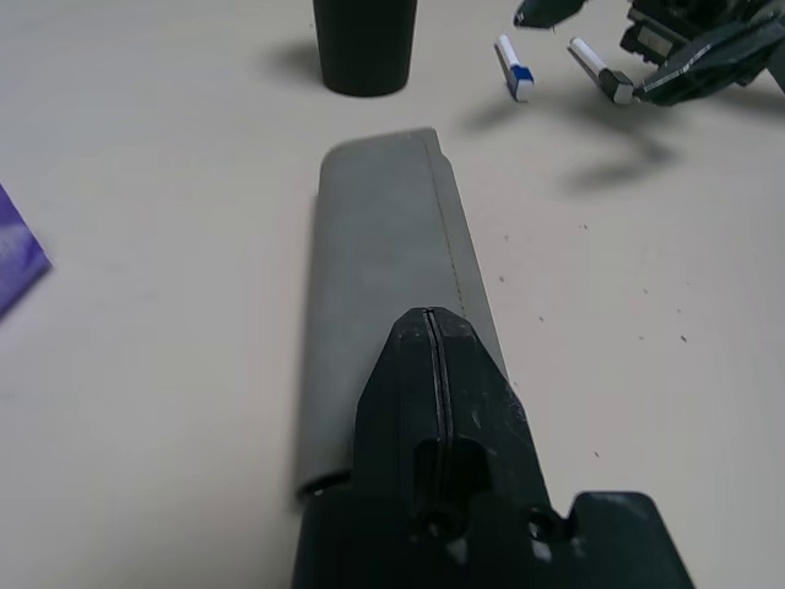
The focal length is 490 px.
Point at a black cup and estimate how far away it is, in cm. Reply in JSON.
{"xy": [366, 36], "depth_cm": 28.9}
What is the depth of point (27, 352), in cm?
16.6
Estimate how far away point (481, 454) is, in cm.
7.7
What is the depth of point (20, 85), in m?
0.315
